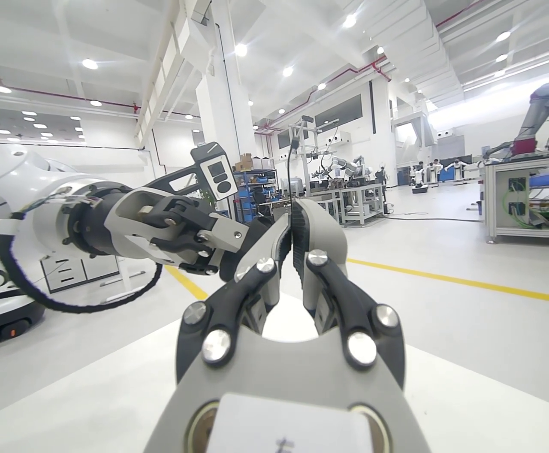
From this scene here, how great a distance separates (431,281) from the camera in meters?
1.742

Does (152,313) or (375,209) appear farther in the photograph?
(375,209)

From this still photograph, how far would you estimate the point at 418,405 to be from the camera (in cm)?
25.0

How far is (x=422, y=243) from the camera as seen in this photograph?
2.597 m

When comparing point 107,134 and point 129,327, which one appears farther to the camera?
point 107,134

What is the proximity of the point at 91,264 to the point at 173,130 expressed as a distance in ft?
21.120

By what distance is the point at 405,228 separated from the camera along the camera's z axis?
11.003ft

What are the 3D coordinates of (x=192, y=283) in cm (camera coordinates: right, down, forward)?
(-122.5, 88.7, 236.0)

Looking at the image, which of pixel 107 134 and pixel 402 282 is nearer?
pixel 402 282

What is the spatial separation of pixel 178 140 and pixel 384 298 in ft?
28.466

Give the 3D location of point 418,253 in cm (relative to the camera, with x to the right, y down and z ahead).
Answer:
(155.8, 50.7, 232.8)

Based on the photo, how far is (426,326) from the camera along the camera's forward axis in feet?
4.137

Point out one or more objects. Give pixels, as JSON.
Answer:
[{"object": "thin black plastic zip tie", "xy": [290, 186]}]

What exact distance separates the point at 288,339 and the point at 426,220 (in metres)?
4.247

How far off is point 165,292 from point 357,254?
2.407 meters

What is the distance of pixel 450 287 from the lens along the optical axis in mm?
1630

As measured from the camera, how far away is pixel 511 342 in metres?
1.076

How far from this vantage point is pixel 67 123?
236.15 inches
